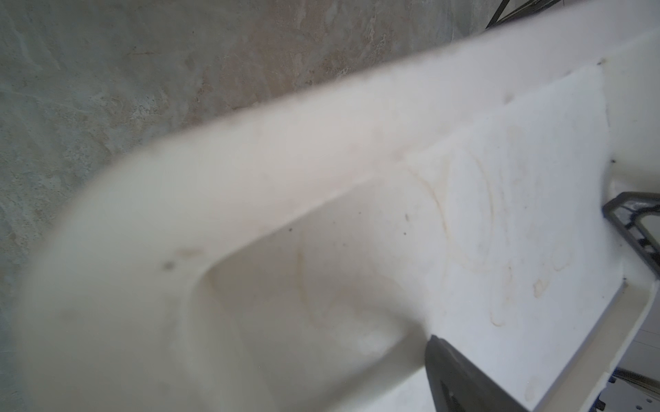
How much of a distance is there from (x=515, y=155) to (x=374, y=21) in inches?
14.04

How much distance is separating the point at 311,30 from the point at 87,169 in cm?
29.8

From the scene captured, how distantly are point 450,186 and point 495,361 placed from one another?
3.79 inches

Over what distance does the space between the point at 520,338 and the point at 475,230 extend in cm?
7.5

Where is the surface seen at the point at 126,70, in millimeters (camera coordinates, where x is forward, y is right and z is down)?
(236, -199, -140)

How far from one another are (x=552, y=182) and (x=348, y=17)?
0.34 meters

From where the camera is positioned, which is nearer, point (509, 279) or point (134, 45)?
point (509, 279)

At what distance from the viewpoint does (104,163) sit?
9.19 inches

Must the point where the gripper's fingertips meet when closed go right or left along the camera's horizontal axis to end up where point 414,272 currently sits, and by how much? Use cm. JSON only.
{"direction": "right", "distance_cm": 3.6}

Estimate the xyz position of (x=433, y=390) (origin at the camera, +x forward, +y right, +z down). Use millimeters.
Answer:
(86, 42, 61)

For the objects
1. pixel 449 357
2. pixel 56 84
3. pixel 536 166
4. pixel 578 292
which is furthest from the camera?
pixel 56 84

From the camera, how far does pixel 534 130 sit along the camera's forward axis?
3.67 inches

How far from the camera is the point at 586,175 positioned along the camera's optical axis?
4.66 inches

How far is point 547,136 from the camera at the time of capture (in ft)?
0.32

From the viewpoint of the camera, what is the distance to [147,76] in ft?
0.80

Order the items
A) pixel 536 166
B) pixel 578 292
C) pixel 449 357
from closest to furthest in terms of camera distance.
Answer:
pixel 449 357, pixel 536 166, pixel 578 292

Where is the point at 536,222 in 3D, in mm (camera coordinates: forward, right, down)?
(108, 101, 3)

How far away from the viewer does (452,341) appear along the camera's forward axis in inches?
4.05

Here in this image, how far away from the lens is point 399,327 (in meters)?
0.09

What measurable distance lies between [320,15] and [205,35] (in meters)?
0.15

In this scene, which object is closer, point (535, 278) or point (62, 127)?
point (535, 278)

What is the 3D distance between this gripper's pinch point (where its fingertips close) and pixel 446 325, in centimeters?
5.5

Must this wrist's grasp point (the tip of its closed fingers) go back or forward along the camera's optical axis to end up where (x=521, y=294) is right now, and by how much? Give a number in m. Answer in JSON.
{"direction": "forward", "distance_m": 0.019}

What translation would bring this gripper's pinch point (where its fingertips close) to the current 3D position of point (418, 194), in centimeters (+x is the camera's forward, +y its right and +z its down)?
(-1.6, 3.4, -5.7)

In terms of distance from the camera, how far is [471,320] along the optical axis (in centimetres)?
10.5

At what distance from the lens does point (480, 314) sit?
106 mm
